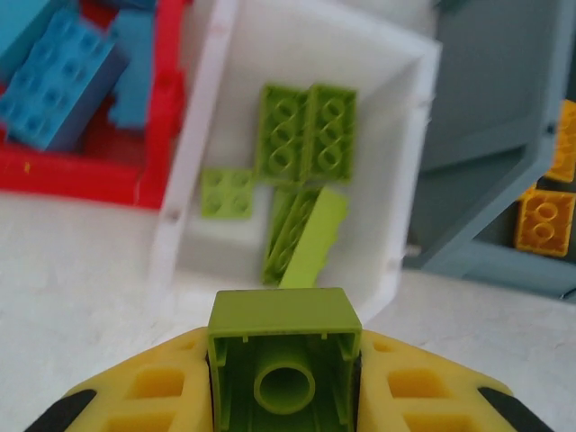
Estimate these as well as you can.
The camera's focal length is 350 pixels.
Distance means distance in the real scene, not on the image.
**Question:** Measure the straight-line distance from the spot at pixel (x=318, y=267) to the spot at pixel (x=384, y=188).
**Answer:** 58 mm

**Question:** In three-dimensional space, how far apart are the spot at pixel (x=526, y=77) and the spot at pixel (x=574, y=99)?
**Answer:** 173 mm

**Question:** Would you say the spot at pixel (x=318, y=267) or the spot at pixel (x=574, y=99) is farther from the camera?
**Answer:** the spot at pixel (x=574, y=99)

**Question:** What's the camera depth reading for the spot at pixel (x=384, y=188)?
**Answer:** 199 mm

**Question:** I want to know how far the spot at pixel (x=310, y=414) is from the camera.
**Answer:** 80 mm

